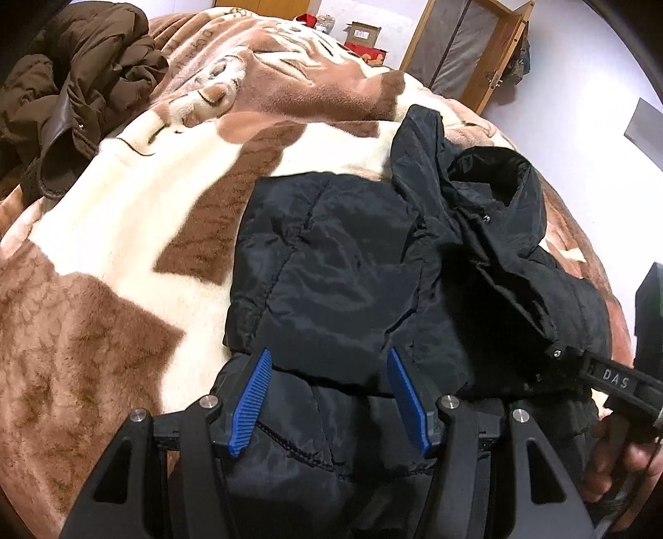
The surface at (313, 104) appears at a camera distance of 386 millimetres.
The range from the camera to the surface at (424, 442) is 61 millimetres.
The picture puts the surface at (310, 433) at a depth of 114 millimetres.
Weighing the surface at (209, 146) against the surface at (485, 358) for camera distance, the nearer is the surface at (485, 358).
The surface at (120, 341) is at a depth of 136 millimetres.
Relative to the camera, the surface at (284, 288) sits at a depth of 150 millimetres.
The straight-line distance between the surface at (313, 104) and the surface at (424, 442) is 502 millimetres.
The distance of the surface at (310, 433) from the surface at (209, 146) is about 342 millimetres.
